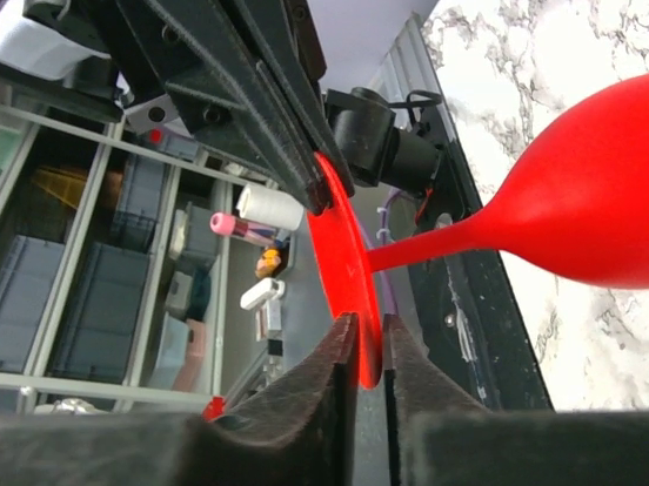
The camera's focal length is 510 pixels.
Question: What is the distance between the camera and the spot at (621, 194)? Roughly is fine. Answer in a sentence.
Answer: The camera is 14 cm from the spot at (621, 194).

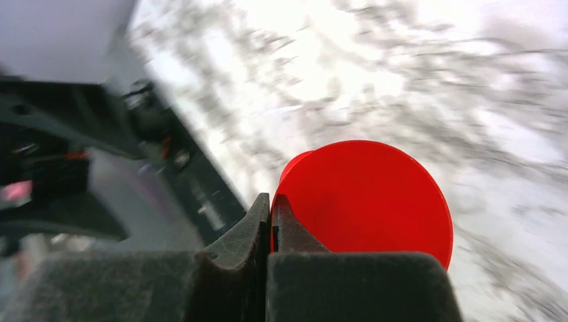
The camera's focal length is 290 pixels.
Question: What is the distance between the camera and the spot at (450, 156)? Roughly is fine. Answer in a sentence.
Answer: The camera is 28 cm from the spot at (450, 156).

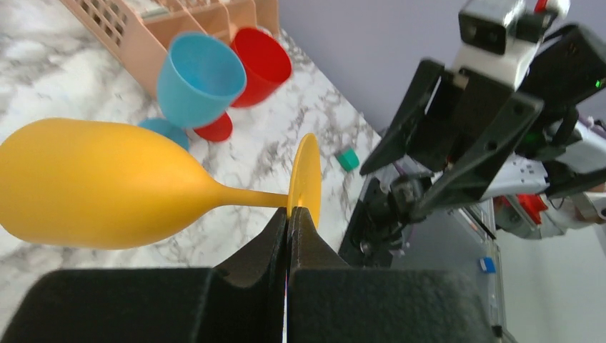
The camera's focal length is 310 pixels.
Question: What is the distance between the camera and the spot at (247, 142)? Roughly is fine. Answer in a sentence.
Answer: The camera is 53 cm from the spot at (247, 142).

